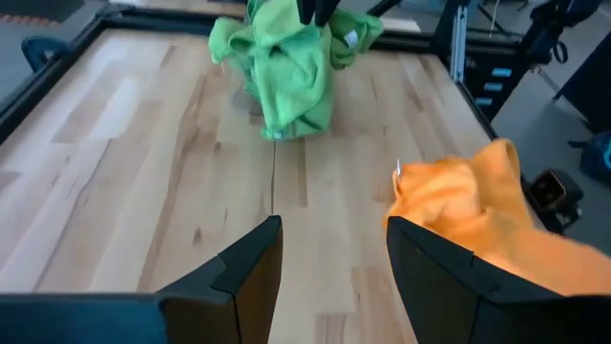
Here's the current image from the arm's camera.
The surface at column 221, row 217 and the surface at column 403, row 103: which one is nearer to the camera?
=> Should be the surface at column 221, row 217.
Quick one: depth of the surface at column 427, row 92?
=> Estimated at 60.6 centimetres.
Need to know the nearer one: the surface at column 43, row 53 or the surface at column 489, row 114.
=> The surface at column 43, row 53.
